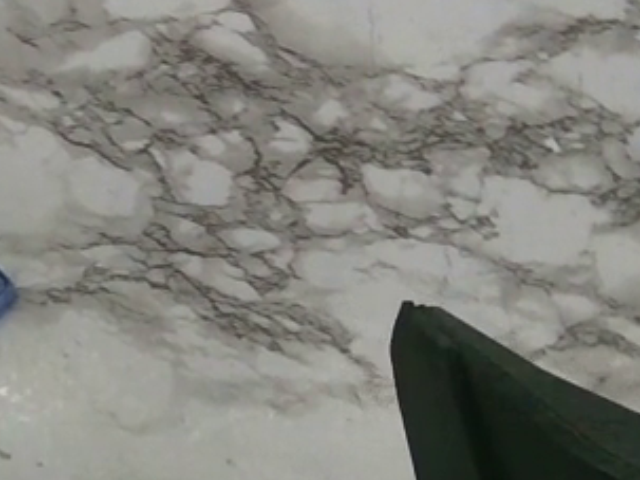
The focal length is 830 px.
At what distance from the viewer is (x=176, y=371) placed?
1.106ft

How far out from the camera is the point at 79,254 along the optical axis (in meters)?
0.34

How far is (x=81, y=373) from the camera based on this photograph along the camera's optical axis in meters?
0.33

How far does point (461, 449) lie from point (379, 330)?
244mm

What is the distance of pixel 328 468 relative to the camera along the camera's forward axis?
347 mm

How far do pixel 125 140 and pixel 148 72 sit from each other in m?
0.04

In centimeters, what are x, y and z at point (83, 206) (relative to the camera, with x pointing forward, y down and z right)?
(34.2, -1.4, -10.0)

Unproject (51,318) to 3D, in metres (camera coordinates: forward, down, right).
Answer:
(0.327, 0.032, -0.109)

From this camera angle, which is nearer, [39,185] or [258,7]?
[39,185]

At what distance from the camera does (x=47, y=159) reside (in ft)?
1.12

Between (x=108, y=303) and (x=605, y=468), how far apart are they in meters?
0.28

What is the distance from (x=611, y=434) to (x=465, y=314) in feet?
0.95

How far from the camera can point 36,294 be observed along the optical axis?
1.073ft

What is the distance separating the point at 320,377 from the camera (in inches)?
13.99

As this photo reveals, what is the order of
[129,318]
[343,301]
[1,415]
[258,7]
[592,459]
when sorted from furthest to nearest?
[258,7] → [343,301] → [129,318] → [1,415] → [592,459]

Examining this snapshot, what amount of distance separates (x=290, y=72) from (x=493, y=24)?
0.11m

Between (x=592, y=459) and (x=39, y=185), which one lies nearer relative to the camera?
(x=592, y=459)

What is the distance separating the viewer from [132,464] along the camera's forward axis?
1.059 ft

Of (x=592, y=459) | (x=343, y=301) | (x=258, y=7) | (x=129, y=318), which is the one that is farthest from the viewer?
(x=258, y=7)

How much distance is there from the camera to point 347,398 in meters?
0.36

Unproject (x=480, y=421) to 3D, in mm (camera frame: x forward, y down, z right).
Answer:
(116, 24, 21)

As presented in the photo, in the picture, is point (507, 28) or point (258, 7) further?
point (507, 28)
